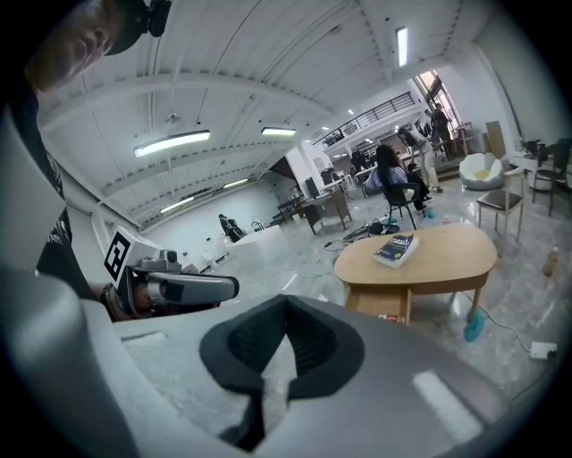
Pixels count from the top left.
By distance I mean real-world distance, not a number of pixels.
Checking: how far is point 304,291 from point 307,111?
It comes to 13.5 ft.
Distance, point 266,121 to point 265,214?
roughly 12.5 ft
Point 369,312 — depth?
Roughly 1.9 ft.
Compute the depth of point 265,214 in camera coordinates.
Roughly 19.6 ft from the viewpoint.
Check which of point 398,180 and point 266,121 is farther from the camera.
Point 266,121 is more distant.
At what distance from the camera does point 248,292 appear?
The depth is 6.6 ft.
